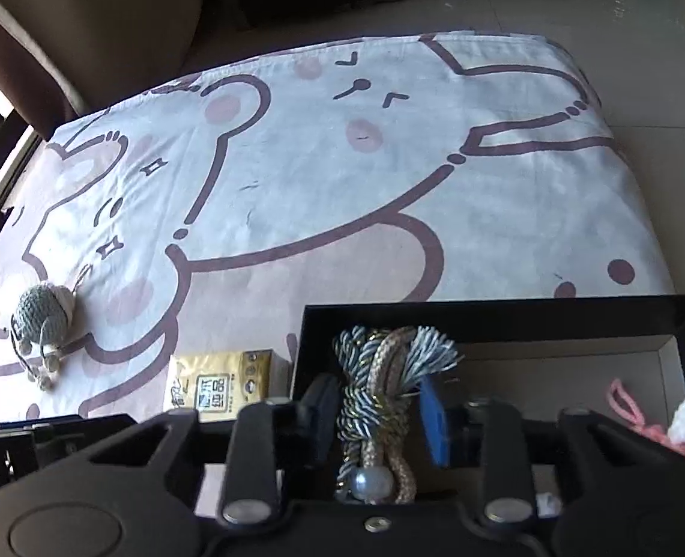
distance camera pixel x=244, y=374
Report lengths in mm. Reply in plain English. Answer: The range from the camera to pixel x=244, y=374 is 244 millimetres.
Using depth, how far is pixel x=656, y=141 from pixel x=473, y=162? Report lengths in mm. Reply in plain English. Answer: The distance separating pixel x=656, y=141 and pixel x=473, y=162 is roughly 400 millimetres.
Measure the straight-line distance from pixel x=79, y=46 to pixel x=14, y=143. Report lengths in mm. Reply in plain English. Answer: A string stretched from pixel x=79, y=46 to pixel x=14, y=143 would measure 217 millimetres.
